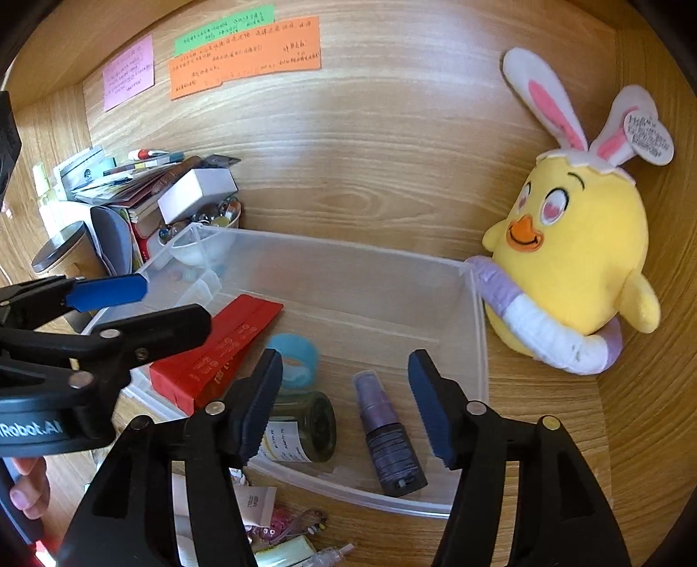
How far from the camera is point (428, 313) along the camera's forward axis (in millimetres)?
218

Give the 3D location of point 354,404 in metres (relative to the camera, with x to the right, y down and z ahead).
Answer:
(0.008, 0.082, 0.181)

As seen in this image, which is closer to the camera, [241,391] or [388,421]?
[241,391]

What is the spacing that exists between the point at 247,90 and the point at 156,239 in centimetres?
21.0

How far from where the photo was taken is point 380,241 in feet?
1.037

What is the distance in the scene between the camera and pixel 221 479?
0.048 meters

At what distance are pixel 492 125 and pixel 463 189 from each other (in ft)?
0.258

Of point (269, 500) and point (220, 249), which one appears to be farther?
point (220, 249)

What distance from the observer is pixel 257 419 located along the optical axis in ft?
0.255

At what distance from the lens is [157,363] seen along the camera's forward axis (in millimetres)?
164

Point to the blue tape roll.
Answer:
(293, 359)

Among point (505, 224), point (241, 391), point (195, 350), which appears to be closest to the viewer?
point (241, 391)

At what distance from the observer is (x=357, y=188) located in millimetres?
281

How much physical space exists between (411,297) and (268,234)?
12.8cm

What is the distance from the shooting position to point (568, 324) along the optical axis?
128mm

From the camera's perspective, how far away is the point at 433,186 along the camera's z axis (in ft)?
0.847

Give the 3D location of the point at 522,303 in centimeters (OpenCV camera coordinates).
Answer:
(11.3, 0.9, 14.3)

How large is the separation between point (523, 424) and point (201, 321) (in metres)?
0.129
